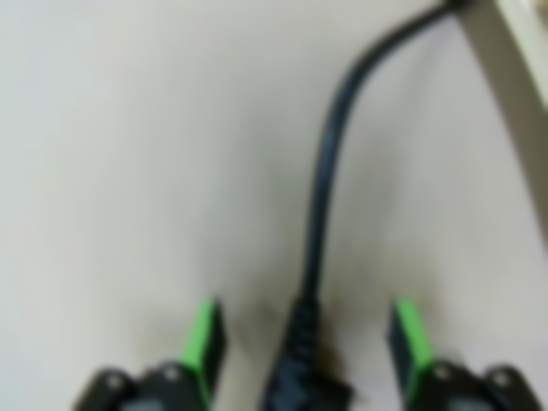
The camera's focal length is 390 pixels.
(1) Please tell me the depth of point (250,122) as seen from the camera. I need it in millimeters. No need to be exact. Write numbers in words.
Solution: One hundred fifty-nine millimetres.
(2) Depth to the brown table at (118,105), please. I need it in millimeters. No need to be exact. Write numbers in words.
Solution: One hundred sixty-two millimetres.
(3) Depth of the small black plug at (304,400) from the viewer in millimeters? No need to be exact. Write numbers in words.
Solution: One hundred thirty-eight millimetres.
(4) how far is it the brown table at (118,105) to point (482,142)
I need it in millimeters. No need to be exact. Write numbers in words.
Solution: One hundred sixty-four millimetres.
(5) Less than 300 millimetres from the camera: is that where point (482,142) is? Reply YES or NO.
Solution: YES.
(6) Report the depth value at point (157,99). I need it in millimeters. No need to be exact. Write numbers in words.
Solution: One hundred sixty-one millimetres.
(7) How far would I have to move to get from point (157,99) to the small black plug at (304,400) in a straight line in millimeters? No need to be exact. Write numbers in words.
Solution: One hundred thirty-nine millimetres.
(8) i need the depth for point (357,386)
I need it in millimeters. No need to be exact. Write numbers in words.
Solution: One hundred sixty-three millimetres.
